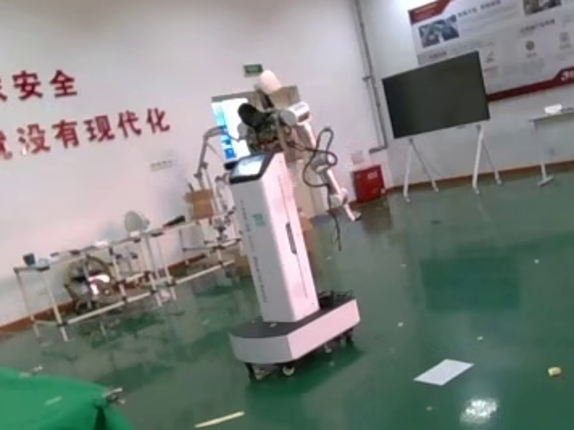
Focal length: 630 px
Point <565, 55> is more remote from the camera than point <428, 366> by 4.1 metres.
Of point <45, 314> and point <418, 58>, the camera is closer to point <45, 314>.
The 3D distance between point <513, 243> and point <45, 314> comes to 4.6 metres.
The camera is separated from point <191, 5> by 7.9 metres.
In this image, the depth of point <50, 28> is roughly 6.9 metres.
